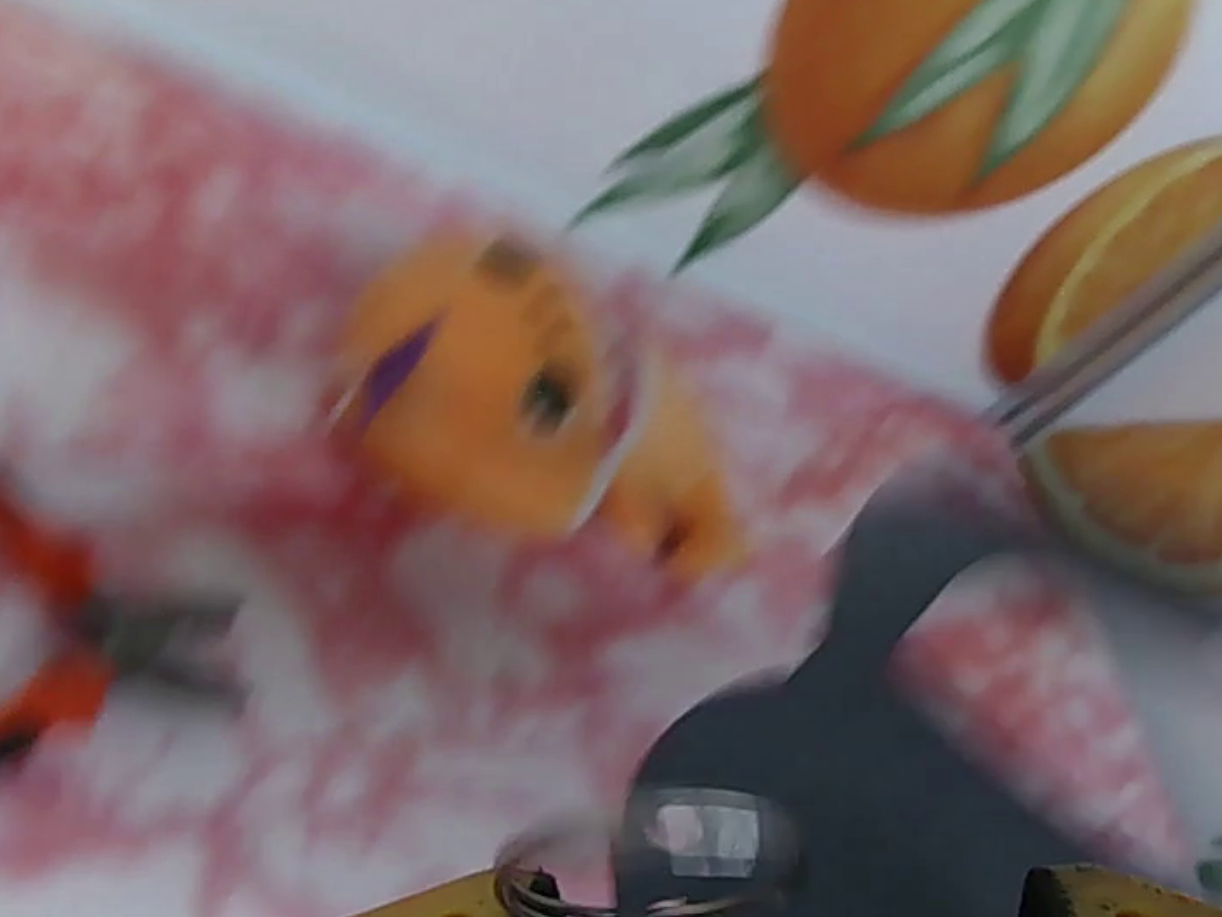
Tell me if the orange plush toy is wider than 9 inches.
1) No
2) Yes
1
